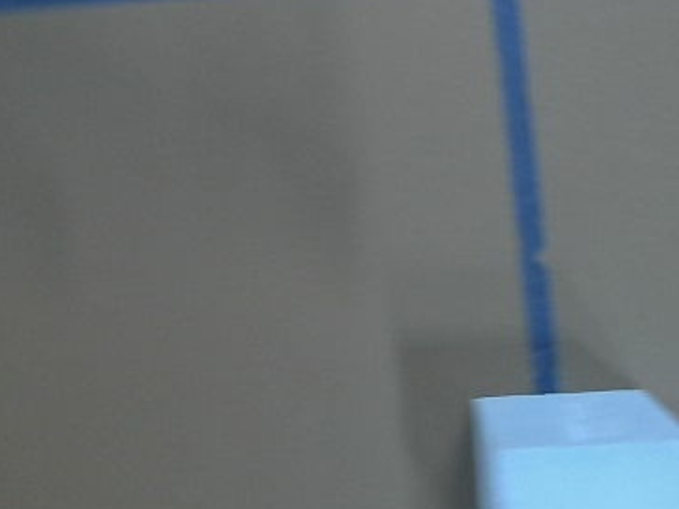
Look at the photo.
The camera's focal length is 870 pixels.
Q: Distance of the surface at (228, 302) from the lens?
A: 298mm.
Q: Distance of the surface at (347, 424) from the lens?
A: 300mm.
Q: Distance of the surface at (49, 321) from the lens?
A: 305mm.
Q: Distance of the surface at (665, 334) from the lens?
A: 287mm.
